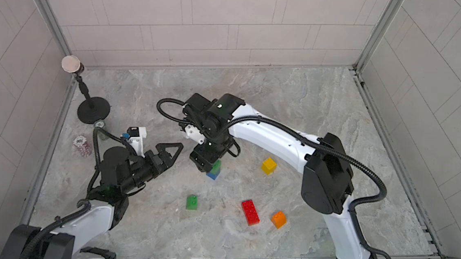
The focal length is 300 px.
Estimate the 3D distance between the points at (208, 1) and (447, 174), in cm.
85.4
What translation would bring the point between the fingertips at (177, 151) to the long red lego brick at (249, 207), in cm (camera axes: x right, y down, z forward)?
20.1, 16.1, 0.9
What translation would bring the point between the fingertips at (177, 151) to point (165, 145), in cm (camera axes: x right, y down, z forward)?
-2.3, -2.9, -7.5
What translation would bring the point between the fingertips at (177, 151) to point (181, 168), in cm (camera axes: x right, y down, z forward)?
0.4, 7.4, 10.4
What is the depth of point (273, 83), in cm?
116.6
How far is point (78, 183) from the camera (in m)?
0.898
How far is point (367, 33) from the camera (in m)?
1.123
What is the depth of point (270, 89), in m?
1.144
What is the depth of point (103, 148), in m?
0.972
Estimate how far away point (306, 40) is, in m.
1.162
